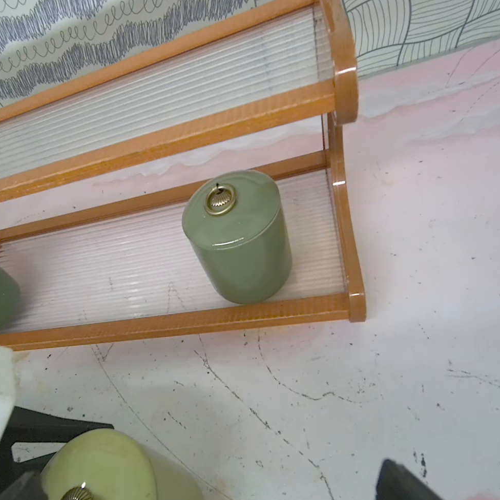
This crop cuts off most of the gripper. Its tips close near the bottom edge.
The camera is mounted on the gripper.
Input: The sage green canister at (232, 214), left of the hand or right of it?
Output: Right.
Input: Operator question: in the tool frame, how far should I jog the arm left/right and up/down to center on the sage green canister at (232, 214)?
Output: 14 mm to the right and 26 mm up.
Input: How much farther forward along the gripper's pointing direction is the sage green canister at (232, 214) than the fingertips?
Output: 173 mm.
